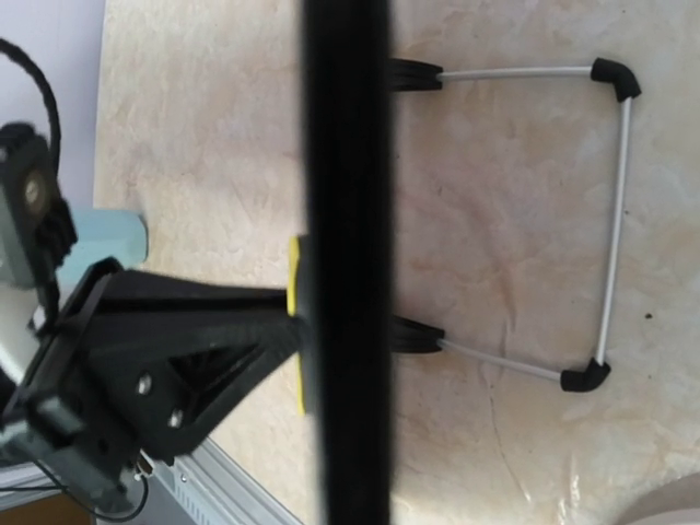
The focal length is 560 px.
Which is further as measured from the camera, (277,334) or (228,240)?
(228,240)

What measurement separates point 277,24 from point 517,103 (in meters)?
0.216

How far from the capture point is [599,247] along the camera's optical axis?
251 mm

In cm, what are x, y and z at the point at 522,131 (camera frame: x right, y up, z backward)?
(9.1, 6.7, -27.4)

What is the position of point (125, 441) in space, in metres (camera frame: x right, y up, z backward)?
(-0.085, -0.069, -0.203)

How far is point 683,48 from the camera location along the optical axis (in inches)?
8.33

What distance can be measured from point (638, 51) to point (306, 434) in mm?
349

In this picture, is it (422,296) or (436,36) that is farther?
(422,296)

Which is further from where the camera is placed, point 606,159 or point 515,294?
point 515,294

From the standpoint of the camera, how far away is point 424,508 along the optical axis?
0.348 m

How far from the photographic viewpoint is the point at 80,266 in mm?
540

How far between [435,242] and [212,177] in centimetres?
25.0

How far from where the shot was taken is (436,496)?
13.37 inches

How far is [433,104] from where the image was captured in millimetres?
312

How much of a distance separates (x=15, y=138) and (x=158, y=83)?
42.8 centimetres

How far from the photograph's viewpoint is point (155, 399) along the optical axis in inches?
8.05

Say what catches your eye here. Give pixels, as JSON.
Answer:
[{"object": "wire stand", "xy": [618, 219]}]

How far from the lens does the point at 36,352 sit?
19.8 cm
